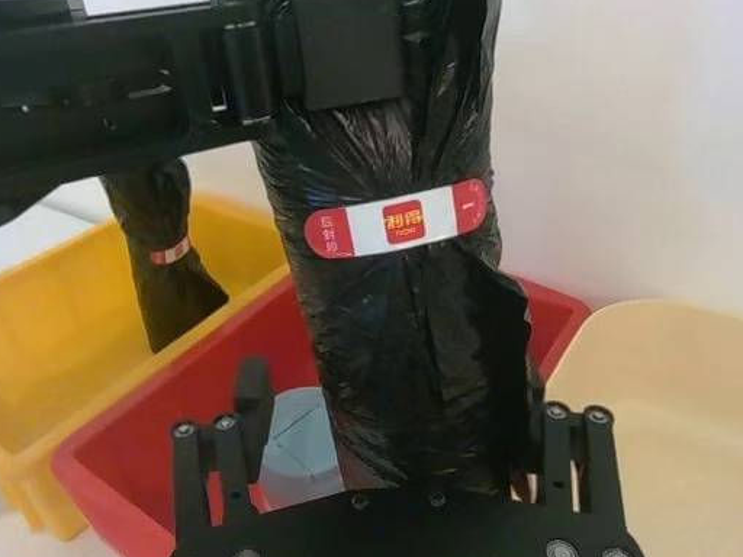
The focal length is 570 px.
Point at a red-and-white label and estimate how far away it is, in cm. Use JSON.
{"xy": [437, 215], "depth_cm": 12.2}
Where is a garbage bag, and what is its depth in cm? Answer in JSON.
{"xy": [421, 328], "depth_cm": 13.1}
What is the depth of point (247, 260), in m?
0.46
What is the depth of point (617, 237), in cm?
33.1
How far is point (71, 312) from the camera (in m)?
0.42
